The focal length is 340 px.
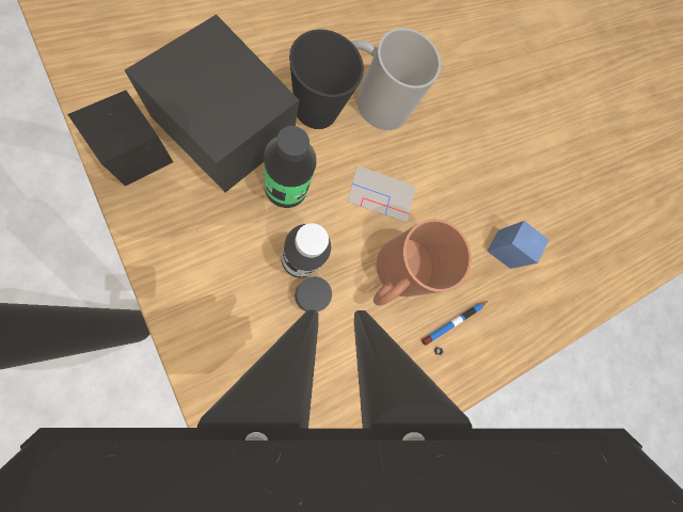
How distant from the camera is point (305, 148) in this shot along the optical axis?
31.2cm

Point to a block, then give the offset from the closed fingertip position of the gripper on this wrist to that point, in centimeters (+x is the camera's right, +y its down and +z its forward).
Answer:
(121, 138), offset (-21.7, -14.6, 18.1)

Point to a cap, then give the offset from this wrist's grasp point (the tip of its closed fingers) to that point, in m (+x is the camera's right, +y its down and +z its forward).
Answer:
(313, 293), offset (-0.029, 0.014, 0.224)

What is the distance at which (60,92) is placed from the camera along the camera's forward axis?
1.262 feet

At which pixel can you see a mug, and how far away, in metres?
[427, 259], 0.444 metres

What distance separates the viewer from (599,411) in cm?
121.7

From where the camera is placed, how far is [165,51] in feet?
1.102

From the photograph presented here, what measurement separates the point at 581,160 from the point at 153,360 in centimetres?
108.8

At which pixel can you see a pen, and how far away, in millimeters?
(453,323), 431 millimeters

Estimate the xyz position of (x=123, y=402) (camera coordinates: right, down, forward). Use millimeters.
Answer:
(-587, 395, 902)

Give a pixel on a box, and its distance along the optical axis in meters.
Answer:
(215, 99), 0.338 meters

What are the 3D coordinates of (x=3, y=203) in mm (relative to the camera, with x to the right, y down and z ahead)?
(-930, -145, 923)

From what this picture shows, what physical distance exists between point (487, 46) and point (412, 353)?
495 millimetres

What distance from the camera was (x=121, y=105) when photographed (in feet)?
1.113

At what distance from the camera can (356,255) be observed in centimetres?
42.8

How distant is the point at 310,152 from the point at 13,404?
1067 mm

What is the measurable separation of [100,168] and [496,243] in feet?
1.636

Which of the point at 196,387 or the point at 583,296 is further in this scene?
the point at 583,296

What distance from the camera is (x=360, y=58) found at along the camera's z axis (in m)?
0.379

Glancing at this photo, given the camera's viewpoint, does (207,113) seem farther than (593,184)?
No

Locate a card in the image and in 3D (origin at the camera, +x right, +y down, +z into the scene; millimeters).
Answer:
(381,193), at (54, -84, 450)

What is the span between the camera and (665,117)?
60.0 cm

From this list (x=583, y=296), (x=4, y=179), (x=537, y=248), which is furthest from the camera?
(x=4, y=179)
